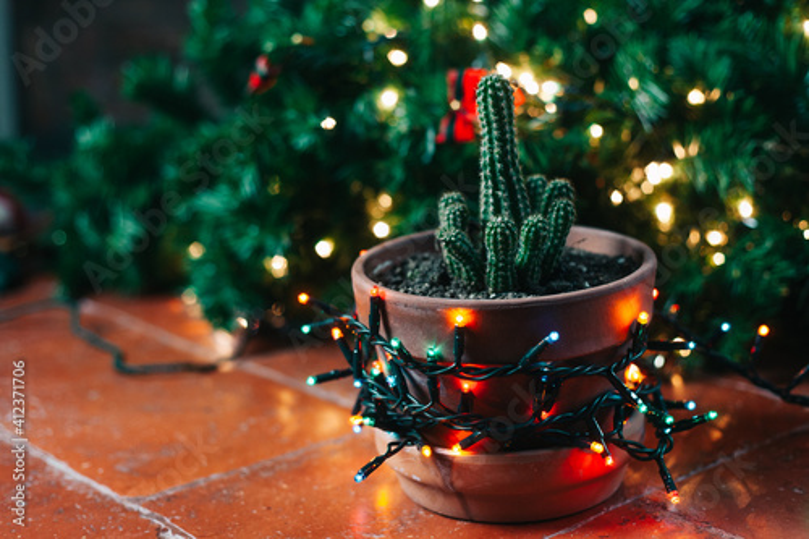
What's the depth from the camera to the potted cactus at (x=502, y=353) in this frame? 0.617 metres
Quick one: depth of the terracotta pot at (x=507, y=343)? 0.615 metres
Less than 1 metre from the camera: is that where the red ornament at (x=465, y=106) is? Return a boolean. True
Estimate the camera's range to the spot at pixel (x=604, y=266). 0.704 metres
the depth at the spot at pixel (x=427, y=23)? 0.866 metres
